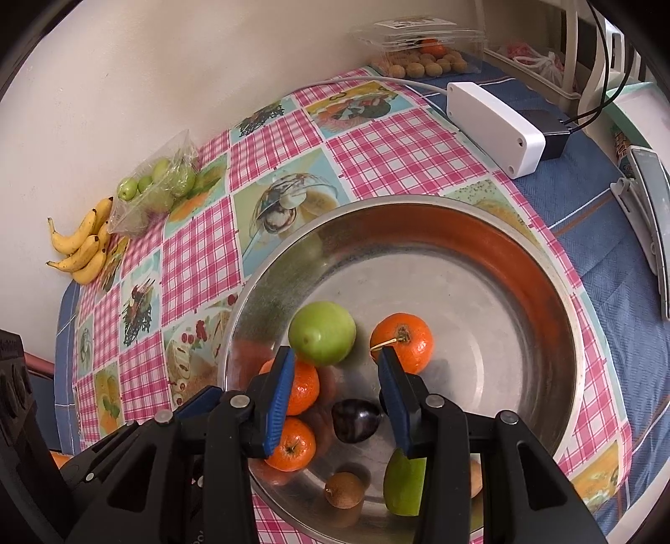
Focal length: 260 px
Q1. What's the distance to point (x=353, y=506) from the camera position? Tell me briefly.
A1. 4.8 inches from the camera.

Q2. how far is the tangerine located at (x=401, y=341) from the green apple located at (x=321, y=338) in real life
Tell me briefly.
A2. Around 1.6 inches.

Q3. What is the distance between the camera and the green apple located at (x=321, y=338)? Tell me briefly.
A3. Somewhere near 5.1 inches.

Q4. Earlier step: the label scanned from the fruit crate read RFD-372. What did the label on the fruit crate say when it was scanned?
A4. RFD-372

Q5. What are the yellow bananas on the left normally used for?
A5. Eating

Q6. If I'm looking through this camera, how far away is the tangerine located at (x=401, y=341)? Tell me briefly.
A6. Around 5.0 inches.

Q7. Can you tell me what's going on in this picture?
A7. A robot gripper with blue-tipped fingers reaches over a large round bowl holding fruit, on a table with a patterned cloth and bananas off to the left.

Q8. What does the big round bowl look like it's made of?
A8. Shiny metal

